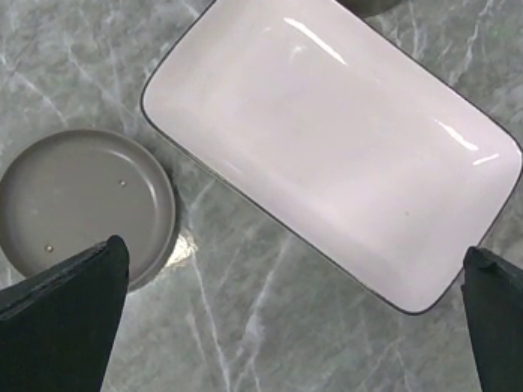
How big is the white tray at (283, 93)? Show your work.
True span ≈ 25.0 cm
Edge pixels: (194, 27), (479, 240)
Apparent span = √((479 − 194)² + (240 − 27)²) = 356 px
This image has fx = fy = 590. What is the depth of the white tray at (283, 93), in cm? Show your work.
Distance from the camera = focal length × true span ÷ apparent span = 590 × 25.0 ÷ 356 = 41.4 cm
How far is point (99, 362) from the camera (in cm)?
13.3
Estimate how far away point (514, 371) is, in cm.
11.0
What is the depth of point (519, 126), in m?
0.464
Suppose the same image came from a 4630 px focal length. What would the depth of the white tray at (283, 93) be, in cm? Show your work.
Distance from the camera = focal length × true span ÷ apparent span = 4630 × 25.0 ÷ 356 = 325.1 cm
